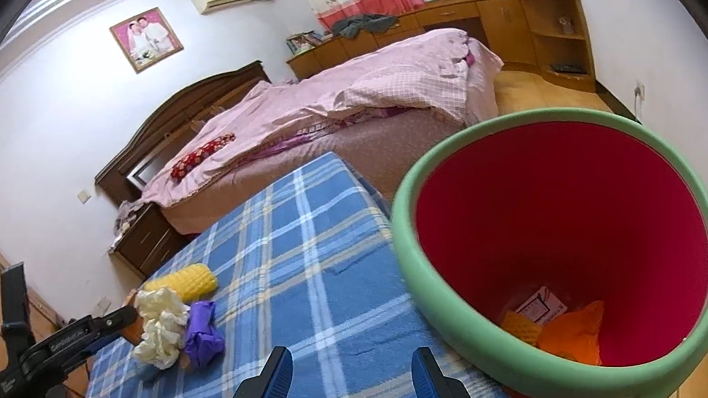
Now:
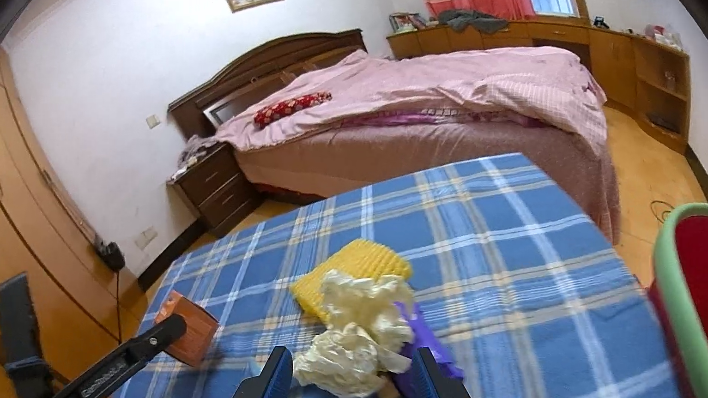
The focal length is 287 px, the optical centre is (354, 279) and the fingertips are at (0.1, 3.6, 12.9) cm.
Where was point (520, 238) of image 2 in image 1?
[292, 229]
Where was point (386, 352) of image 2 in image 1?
[164, 331]
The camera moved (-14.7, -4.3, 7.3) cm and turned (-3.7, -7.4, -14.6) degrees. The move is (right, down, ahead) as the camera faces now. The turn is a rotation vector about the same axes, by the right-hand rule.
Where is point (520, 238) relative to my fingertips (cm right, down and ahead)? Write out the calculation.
Match in image 1: (292, 229)
Lens distortion: too large to triangulate
Estimated depth ≈ 20.6 cm
Right of the camera ≈ 13.7 cm
Down from the camera ≈ -3.4 cm
Offset = (right, down, depth) - fingertips = (13.7, -3.4, 20.6) - (0.1, 3.6, 12.9) = (13.6, -7.0, 7.7) cm
Between the fingers? no
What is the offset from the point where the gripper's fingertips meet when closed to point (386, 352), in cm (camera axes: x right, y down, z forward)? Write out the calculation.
Match in image 1: (164, 331)
Lens distortion: too large to triangulate
Estimated depth ≈ 13.7 cm
Right of the camera = (x - centre x) * depth / focal length = (386 - 354) * 13.7 / 287 = 1.5 cm
Down from the camera = (y - centre y) * depth / focal length = (352 - 279) * 13.7 / 287 = 3.5 cm
Offset = (right, down, depth) - fingertips = (1.5, 3.5, 13.7) - (0.1, 3.6, 12.9) = (1.4, -0.1, 0.8) cm
Between the fingers? maybe
